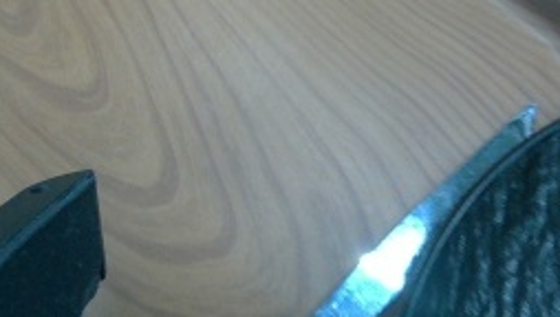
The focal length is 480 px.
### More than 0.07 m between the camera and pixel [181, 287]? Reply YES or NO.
YES

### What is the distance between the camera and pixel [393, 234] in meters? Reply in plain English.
The camera is 0.150 m from pixel [393, 234].

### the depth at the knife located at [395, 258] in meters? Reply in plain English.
Looks like 0.147 m.

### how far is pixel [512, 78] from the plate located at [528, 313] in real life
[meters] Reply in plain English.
0.081 m

